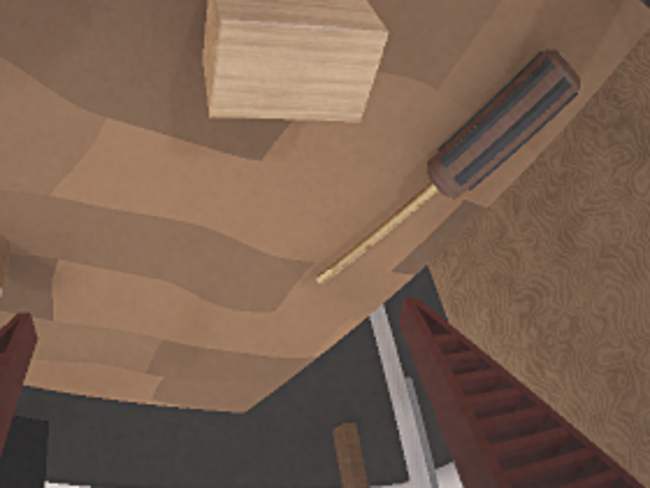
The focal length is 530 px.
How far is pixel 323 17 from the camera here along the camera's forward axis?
0.140 metres

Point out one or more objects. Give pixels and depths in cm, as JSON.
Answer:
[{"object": "block", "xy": [289, 47], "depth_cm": 13.9}, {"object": "screwdriver", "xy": [486, 140], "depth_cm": 21.3}]

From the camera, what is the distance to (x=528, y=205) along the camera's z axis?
663 millimetres

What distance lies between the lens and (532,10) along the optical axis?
0.187 m

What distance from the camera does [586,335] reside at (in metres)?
0.558

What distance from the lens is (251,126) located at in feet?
0.663

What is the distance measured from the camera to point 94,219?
8.79 inches

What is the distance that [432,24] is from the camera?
18.3 cm

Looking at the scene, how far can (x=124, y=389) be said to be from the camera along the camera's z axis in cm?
37.6
